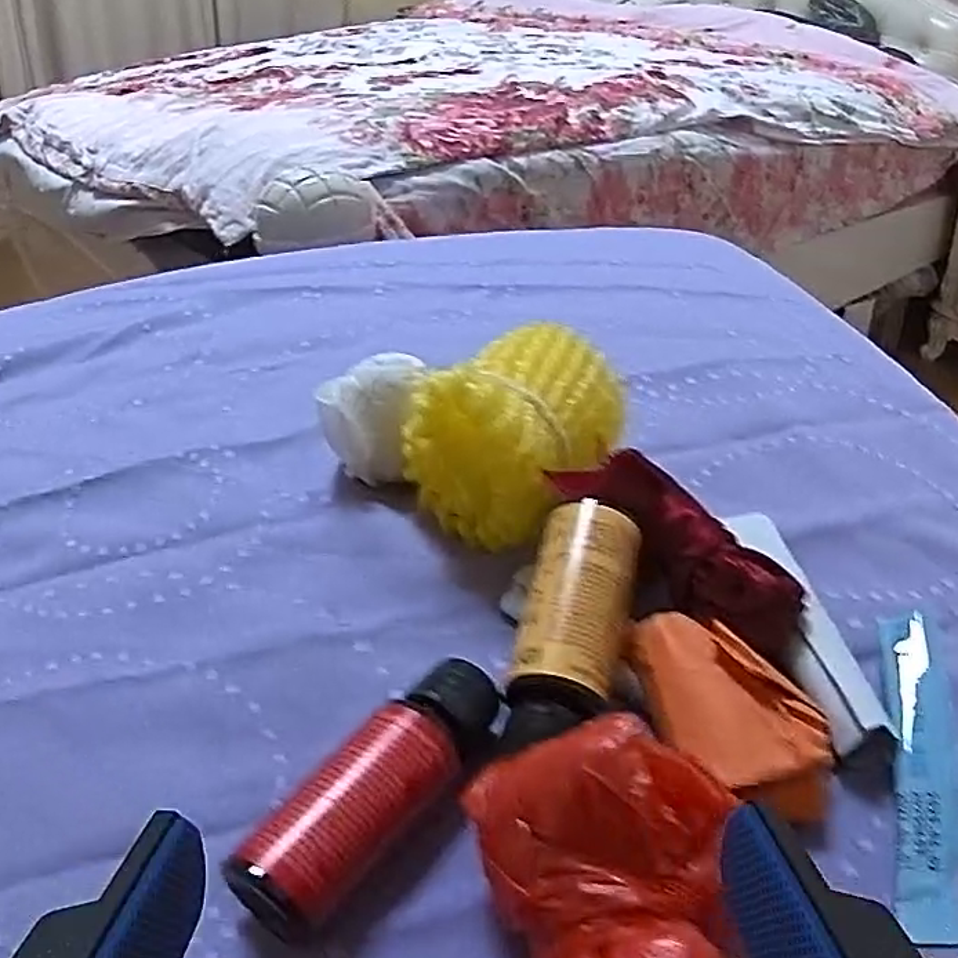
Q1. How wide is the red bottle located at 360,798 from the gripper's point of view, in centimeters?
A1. About 2.2 centimeters

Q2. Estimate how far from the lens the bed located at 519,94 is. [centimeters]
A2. About 81.3 centimeters

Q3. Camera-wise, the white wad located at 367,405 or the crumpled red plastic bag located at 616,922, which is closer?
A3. The crumpled red plastic bag

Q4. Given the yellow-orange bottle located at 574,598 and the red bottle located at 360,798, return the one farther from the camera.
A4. The yellow-orange bottle

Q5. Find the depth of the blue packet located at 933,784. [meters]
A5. About 0.172 meters

